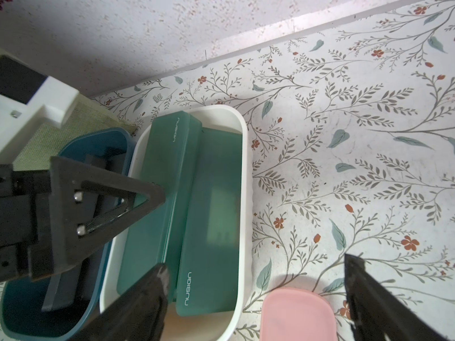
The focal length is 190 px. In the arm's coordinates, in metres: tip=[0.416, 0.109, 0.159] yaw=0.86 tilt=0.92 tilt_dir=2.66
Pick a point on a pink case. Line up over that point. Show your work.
Pink case: at (297, 317)
Spot straight below the gripper: (293, 266)
Error right in the picture ~ 0.003 m
Error up in the picture ~ -0.045 m
Picture right, in the arm's axes = (cos(yaw), sin(yaw)) = (cos(0.86), sin(0.86)) = (0.652, 0.758)
Picture up, in the arm's axes = (-sin(yaw), cos(yaw)) = (-0.758, 0.652)
Move = error right * picture right + error up * picture up = 0.003 * (0.652, 0.758) + (-0.045) * (-0.758, 0.652) = (0.036, -0.027) m
New position = tip + move = (0.416, 0.109) + (0.036, -0.027) = (0.452, 0.082) m
Distance to move = sqrt(0.036**2 + (-0.027)**2) = 0.045 m
Lined up to begin with (within 0.02 m)? 0.045 >= 0.02, so no
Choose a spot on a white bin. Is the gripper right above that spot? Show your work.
White bin: at (210, 327)
Spot straight below the gripper: (293, 266)
Error right in the picture ~ -0.080 m
Error up in the picture ~ -0.051 m
Picture right, in the arm's axes = (cos(yaw), sin(yaw)) = (cos(0.86), sin(0.86)) = (0.652, 0.758)
Picture up, in the arm's axes = (-sin(yaw), cos(yaw)) = (-0.758, 0.652)
Move = error right * picture right + error up * picture up = -0.080 * (0.652, 0.758) + (-0.051) * (-0.758, 0.652) = (-0.014, -0.094) m
New position = tip + move = (0.416, 0.109) + (-0.014, -0.094) = (0.402, 0.015) m
Distance to move = sqrt((-0.014)**2 + (-0.094)**2) = 0.095 m
Lined up (within 0.02 m)? 0.095 >= 0.02, so no
